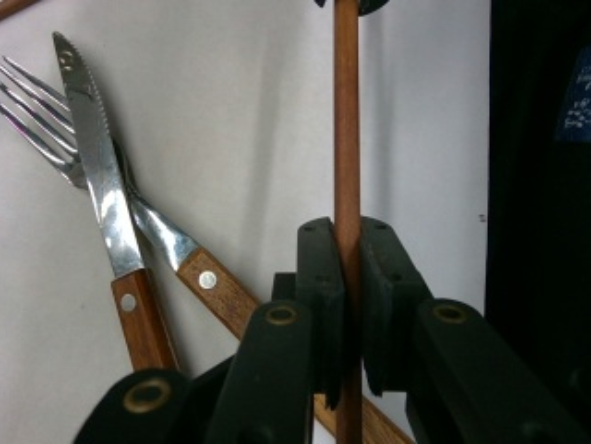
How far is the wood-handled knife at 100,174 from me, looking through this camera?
About 15.0cm.

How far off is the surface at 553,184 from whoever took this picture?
About 17.1cm.

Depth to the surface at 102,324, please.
About 14.5cm.

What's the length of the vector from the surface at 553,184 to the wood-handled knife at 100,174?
About 18.6cm.

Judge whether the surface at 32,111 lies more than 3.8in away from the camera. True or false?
True.

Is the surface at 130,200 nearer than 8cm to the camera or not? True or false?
False.

